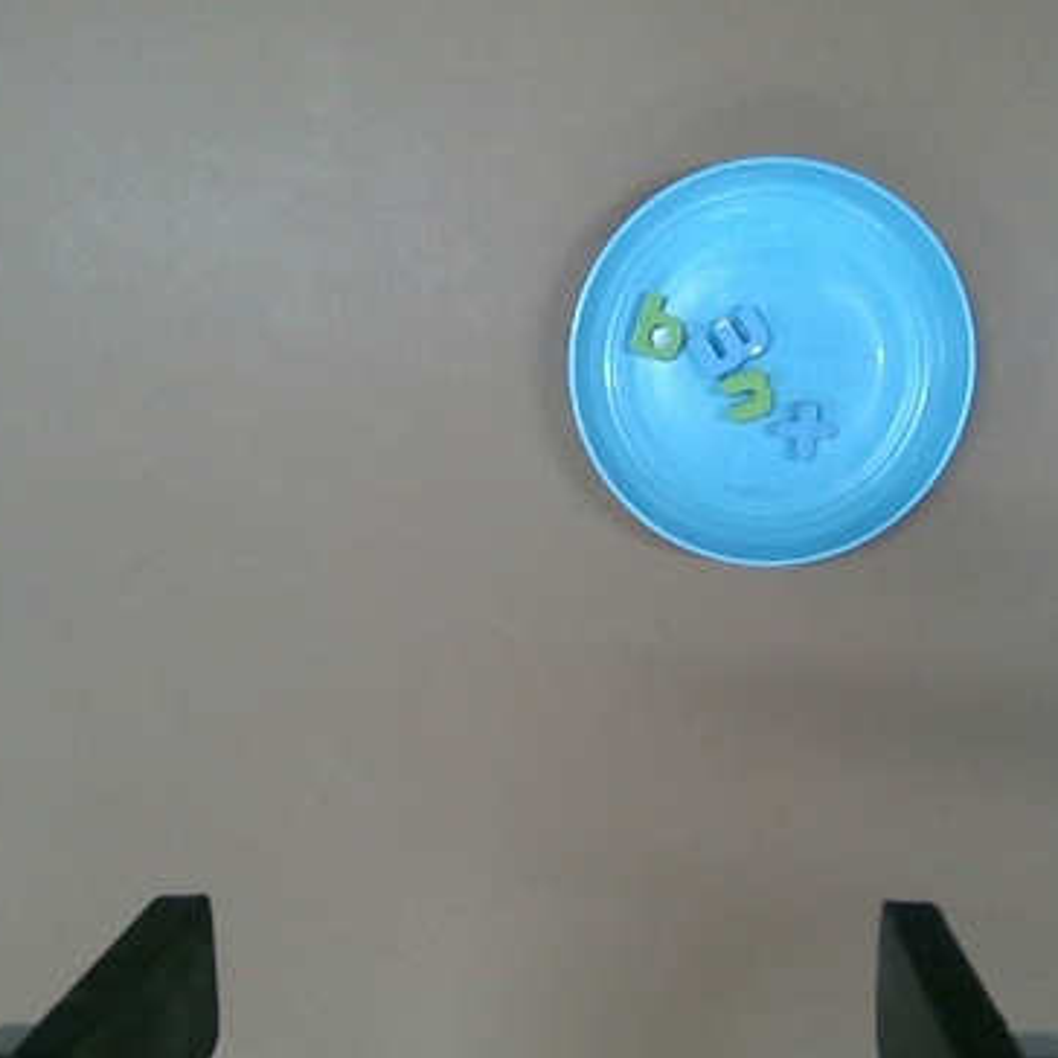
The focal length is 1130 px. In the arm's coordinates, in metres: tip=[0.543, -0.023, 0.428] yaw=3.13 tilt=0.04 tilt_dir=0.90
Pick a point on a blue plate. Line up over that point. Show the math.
Blue plate: pixel (771, 344)
Where the gripper would land: (617, 559)
Gap right in the image ≈ 0.080 m
Gap up in the image ≈ 0.110 m
Image right, in the arm's axes = (cos(yaw), sin(yaw)) = (cos(3.13), sin(3.13)) = (-1.000, 0.012)
Image up, in the arm's axes = (-sin(yaw), cos(yaw)) = (-0.012, -1.000)
Move = gap right × image right + gap up × image up = 0.080 × (-1.000, 0.012) + 0.110 × (-0.012, -1.000) = (-0.081, -0.109) m
New position = tip + move = (0.543, -0.023) + (-0.081, -0.109) = (0.462, -0.132) m
Length of the move = √((-0.081)² + (-0.109)²) = 0.136 m
Lined up to begin with (within 0.02 m)? 0.136 ≥ 0.02, so no
